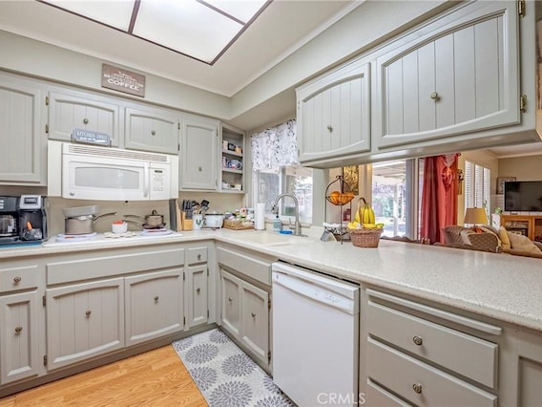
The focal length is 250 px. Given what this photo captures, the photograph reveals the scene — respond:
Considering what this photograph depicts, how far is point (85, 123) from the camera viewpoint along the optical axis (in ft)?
6.87

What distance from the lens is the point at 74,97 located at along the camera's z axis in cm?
205

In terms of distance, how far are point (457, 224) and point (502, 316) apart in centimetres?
227

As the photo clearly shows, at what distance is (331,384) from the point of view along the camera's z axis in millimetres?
1122

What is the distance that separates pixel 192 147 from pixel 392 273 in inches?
87.4

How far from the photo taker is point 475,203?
326 centimetres

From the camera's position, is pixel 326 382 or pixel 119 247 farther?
pixel 119 247

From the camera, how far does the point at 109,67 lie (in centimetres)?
212

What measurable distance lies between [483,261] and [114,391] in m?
2.23

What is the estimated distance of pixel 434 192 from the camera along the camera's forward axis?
7.78ft

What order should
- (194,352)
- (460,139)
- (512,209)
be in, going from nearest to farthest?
(460,139)
(194,352)
(512,209)

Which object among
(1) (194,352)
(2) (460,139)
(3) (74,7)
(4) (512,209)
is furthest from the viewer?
(4) (512,209)

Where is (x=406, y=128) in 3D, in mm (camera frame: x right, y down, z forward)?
(706, -387, 1260)

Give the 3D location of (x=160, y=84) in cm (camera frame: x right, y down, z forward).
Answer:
(-101, -110, 237)

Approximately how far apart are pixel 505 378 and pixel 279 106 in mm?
2230

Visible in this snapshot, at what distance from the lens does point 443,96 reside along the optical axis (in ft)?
3.70

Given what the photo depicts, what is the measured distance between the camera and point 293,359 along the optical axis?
52.8 inches

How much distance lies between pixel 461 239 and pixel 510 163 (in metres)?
5.03

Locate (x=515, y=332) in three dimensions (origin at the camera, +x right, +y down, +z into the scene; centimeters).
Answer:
(67, 35, 65)

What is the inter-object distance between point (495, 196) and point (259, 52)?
5.68 m

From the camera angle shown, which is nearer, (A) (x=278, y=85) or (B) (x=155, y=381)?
(B) (x=155, y=381)

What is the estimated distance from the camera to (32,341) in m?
1.61

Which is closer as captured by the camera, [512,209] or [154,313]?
[154,313]
